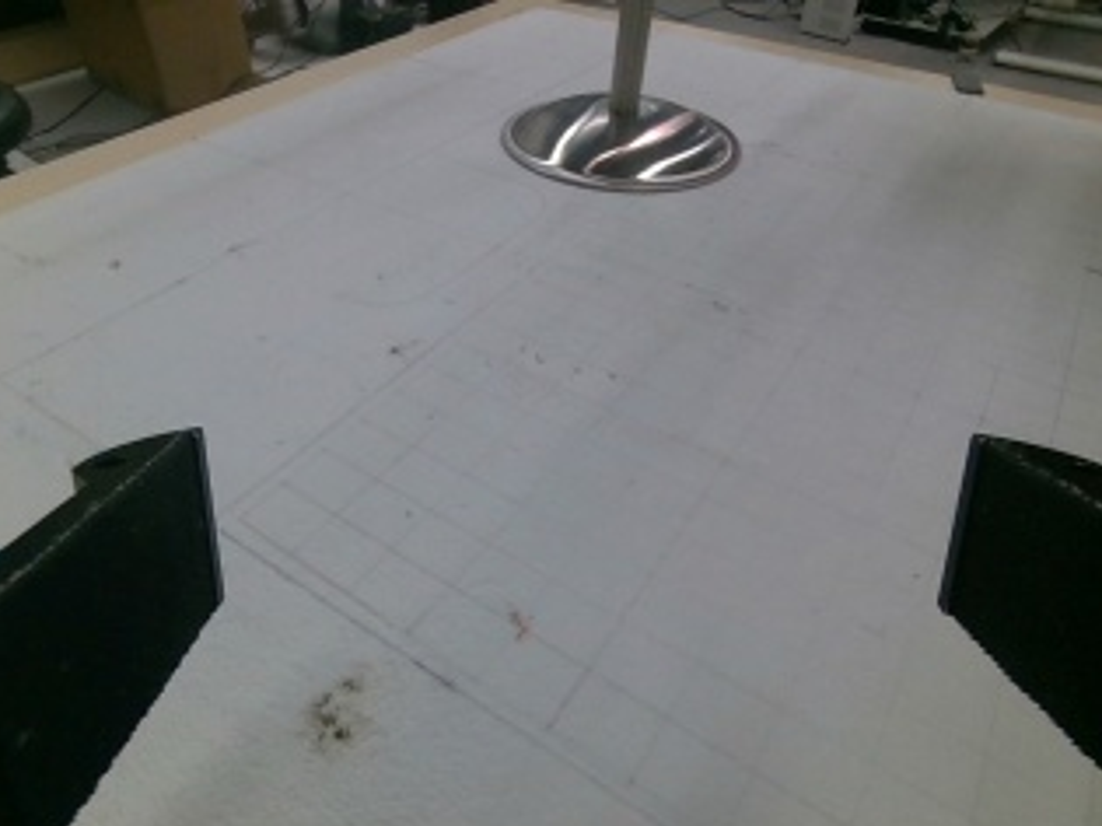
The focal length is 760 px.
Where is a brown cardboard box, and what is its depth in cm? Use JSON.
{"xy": [166, 54], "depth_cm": 197.5}
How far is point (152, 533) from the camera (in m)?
0.079
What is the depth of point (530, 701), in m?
0.201
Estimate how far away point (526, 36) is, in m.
0.647
